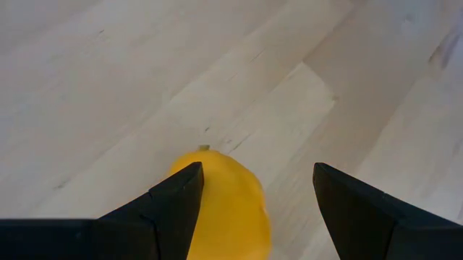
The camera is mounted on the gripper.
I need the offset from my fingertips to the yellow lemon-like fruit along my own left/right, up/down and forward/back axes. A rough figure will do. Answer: 11mm left; 41mm down; 8mm forward
